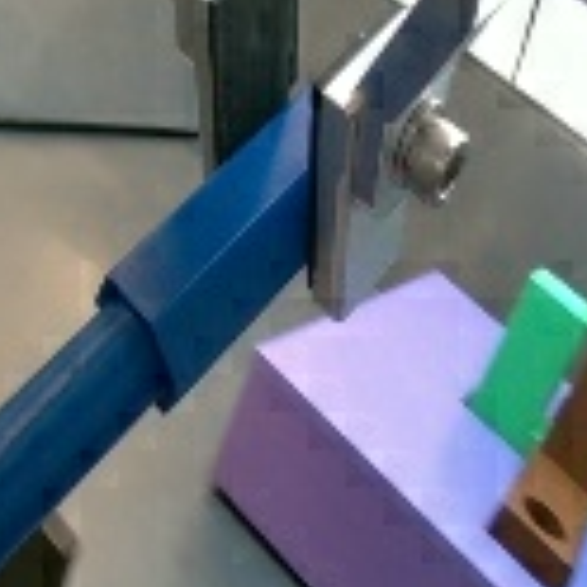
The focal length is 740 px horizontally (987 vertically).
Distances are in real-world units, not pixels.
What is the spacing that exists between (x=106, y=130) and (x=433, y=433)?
32.8 centimetres

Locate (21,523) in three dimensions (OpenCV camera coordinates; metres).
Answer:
(-0.041, 0.026, 0.107)

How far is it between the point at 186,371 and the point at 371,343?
233 mm

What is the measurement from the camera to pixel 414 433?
305mm

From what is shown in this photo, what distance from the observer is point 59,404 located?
0.111 meters

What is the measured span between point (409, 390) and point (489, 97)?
0.907 feet

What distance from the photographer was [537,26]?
636 mm

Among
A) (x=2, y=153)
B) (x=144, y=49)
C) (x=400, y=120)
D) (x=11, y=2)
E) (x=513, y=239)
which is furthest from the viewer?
(x=144, y=49)

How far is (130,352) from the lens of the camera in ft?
0.386

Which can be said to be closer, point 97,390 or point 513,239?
point 97,390

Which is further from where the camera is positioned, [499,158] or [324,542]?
[499,158]

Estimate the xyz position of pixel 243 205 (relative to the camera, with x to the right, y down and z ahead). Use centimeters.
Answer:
(-0.9, -1.1, 13.0)

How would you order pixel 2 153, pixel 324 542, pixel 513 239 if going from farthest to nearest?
pixel 513 239, pixel 2 153, pixel 324 542

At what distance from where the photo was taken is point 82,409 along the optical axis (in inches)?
4.43

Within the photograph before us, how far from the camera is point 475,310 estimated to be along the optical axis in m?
0.469

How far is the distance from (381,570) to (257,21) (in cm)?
18.3

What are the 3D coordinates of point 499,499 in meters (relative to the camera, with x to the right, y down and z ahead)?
(0.084, 0.064, 0.303)

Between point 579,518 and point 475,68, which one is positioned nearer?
point 579,518

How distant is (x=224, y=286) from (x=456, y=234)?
458 millimetres

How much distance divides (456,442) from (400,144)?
0.221m

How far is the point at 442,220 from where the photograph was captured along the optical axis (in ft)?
1.860

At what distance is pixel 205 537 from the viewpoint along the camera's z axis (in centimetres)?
28.6

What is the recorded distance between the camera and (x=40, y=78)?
0.485 m
